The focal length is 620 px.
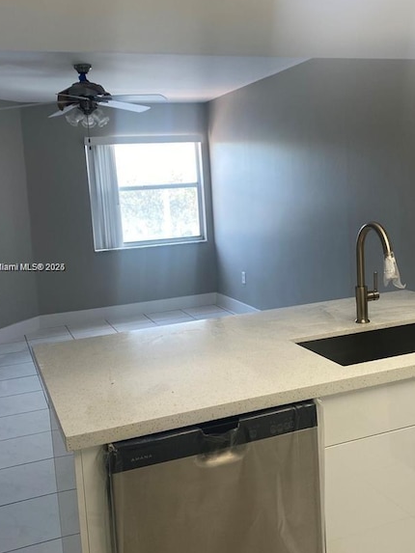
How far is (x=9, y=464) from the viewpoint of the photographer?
3.54 m

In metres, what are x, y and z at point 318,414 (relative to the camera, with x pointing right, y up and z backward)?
(0.31, -0.39, -1.73)

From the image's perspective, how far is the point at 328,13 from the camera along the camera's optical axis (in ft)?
7.49

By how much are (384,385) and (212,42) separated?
1737 millimetres

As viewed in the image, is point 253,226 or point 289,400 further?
point 253,226

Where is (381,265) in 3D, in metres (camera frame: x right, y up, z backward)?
(1.24, 0.08, -4.37)

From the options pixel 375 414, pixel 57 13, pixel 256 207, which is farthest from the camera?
pixel 256 207

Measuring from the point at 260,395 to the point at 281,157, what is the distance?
13.8ft

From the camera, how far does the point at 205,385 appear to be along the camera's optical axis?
69.8 inches

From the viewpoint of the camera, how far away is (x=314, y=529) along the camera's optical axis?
1.76 meters

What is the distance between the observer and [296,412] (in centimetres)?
169

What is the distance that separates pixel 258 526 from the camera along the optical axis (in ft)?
5.54

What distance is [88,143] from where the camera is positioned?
701 centimetres

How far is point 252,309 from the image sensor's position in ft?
21.9

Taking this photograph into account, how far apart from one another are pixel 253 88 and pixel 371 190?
2207 millimetres

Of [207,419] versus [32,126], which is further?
[32,126]

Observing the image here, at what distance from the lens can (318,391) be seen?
172 centimetres

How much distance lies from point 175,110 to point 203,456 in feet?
20.3

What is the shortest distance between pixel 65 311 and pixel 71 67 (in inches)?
124

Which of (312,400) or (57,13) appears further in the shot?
(57,13)

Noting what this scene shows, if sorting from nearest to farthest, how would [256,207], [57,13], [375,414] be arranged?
[375,414]
[57,13]
[256,207]

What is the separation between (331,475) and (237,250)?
5213 mm

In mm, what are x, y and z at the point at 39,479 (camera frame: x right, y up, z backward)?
(-879, -1062, -3347)
